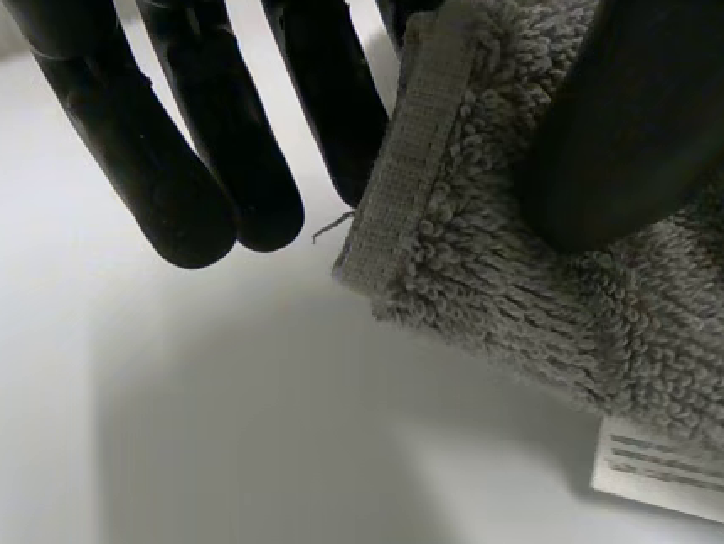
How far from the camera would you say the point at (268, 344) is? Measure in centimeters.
30.1 cm
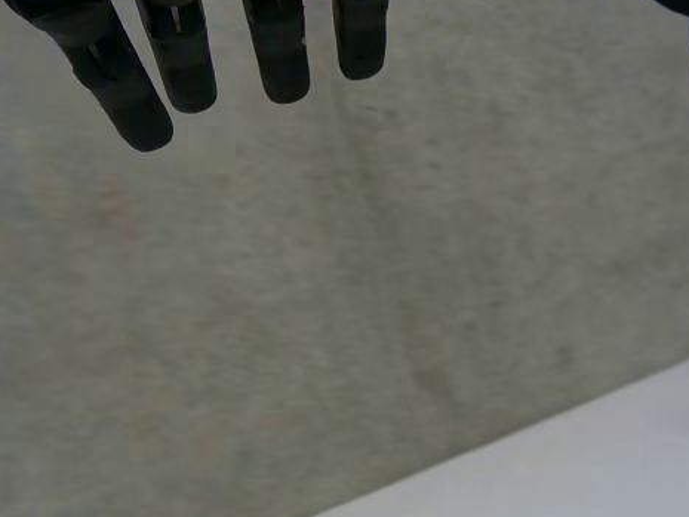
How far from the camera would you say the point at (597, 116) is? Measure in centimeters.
74.4 cm
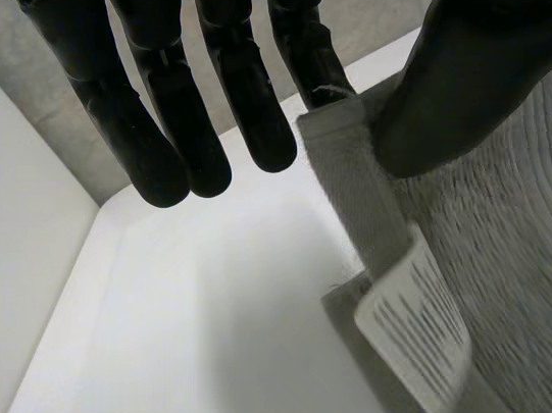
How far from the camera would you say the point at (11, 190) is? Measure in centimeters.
41.6 cm
